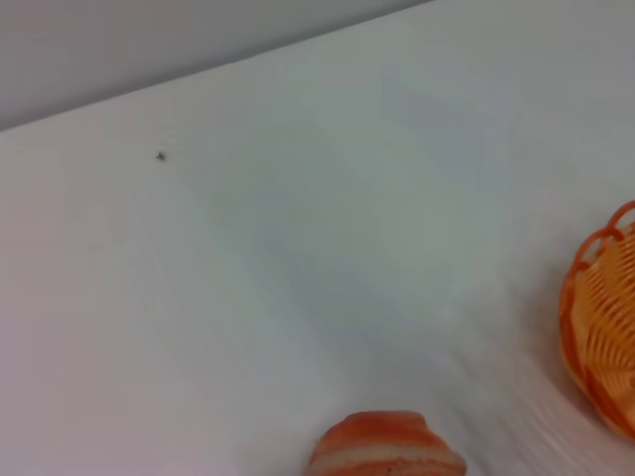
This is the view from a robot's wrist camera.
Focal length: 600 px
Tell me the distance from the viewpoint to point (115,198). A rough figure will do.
13 in

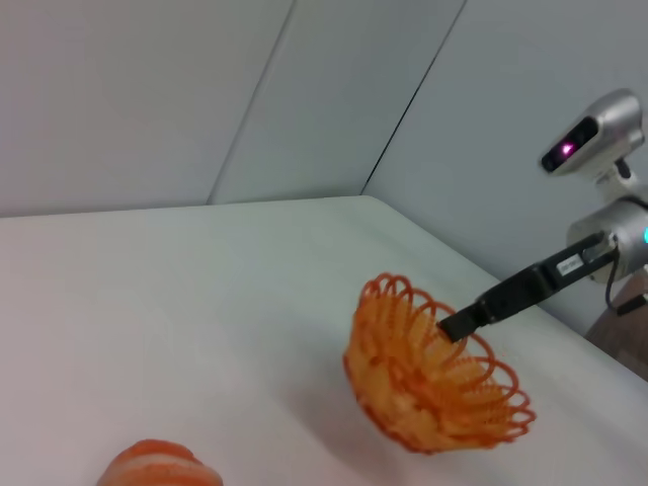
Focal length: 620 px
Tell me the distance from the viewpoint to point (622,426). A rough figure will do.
26 in

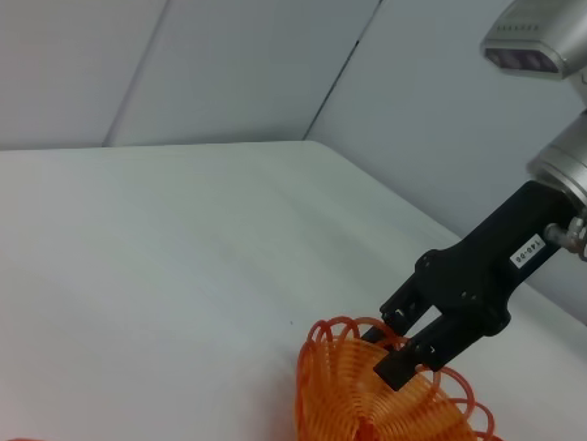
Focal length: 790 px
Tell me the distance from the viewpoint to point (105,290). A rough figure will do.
19 in

